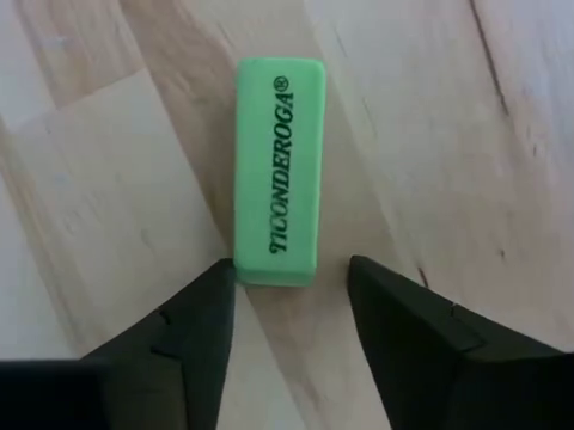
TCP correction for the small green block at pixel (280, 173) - 1 cm left, 3 cm up
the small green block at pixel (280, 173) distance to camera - 9 cm
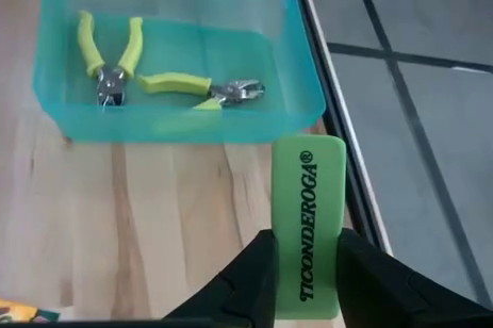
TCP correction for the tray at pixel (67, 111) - 17 cm left, 2 cm up
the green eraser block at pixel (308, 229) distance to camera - 10 cm
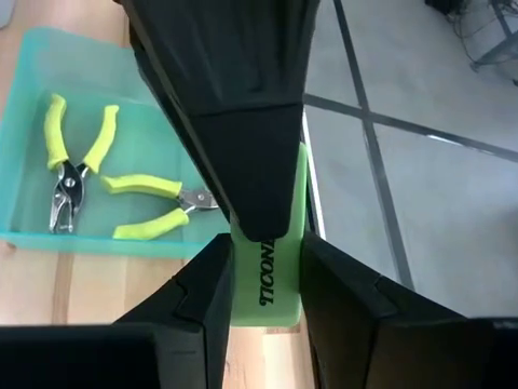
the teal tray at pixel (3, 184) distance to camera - 27 cm
